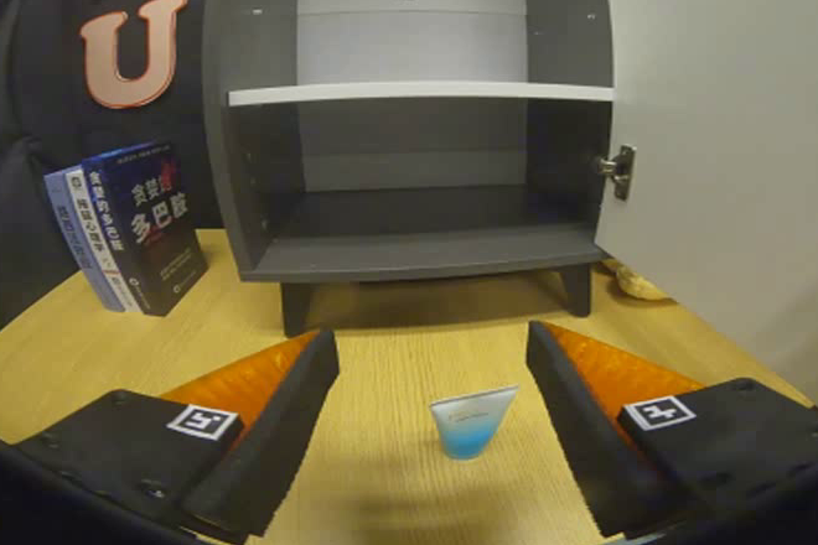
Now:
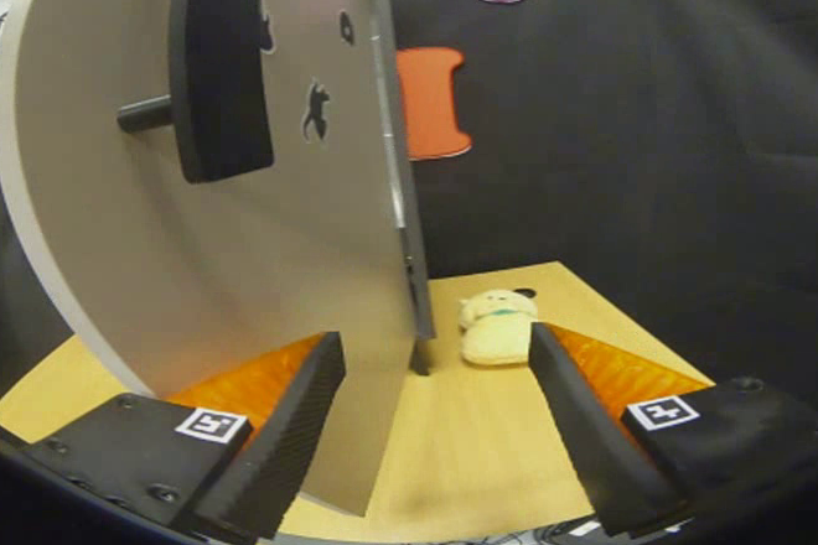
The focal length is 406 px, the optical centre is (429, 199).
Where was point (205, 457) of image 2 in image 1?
on the gripper
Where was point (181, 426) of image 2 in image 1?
on the gripper
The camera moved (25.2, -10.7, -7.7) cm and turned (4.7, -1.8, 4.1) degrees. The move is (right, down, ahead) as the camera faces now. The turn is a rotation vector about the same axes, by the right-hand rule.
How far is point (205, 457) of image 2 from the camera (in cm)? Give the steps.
Match in image 1: it moves with the camera, so can't triangulate
Depth by eye ~ 5.4 cm
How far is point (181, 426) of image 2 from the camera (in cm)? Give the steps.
Match in image 1: it moves with the camera, so can't triangulate
Depth by eye ~ 6.3 cm
